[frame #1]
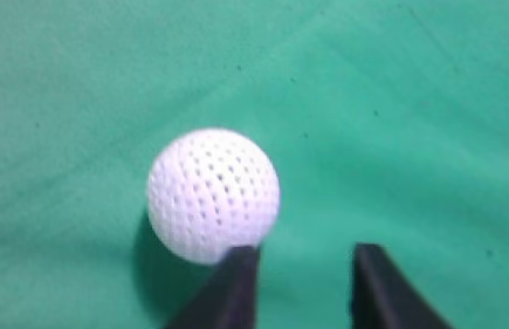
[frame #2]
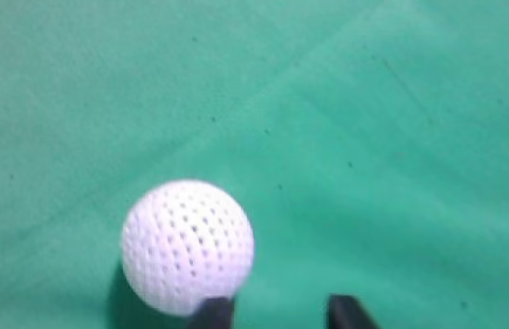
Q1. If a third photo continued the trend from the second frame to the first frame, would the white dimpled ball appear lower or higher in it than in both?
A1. higher

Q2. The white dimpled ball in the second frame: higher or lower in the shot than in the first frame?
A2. lower

